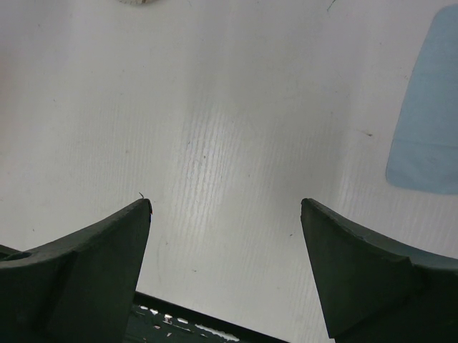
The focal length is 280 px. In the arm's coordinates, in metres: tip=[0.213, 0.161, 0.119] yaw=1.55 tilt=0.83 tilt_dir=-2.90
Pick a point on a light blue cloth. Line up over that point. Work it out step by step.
Light blue cloth: pixel (429, 121)
Spot straight below the gripper: (259, 179)
Offset right in the image ≈ 0.134 m
Offset up in the image ≈ 0.050 m
Image right, in the arm's axes = (cos(yaw), sin(yaw)) = (cos(1.55), sin(1.55)) = (0.021, 1.000)
Image up, in the arm's axes = (-sin(yaw), cos(yaw)) = (-1.000, 0.021)
Move = offset right * image right + offset up * image up = 0.134 * (0.021, 1.000) + 0.050 * (-1.000, 0.021) = (-0.047, 0.135) m
Target = tip + move = (0.213, 0.161) + (-0.047, 0.135) = (0.166, 0.296) m
Distance to move = sqrt((-0.047)^2 + 0.135^2) = 0.143 m
Lined up to begin with (within 0.02 m)? 0.143 >= 0.02, so no
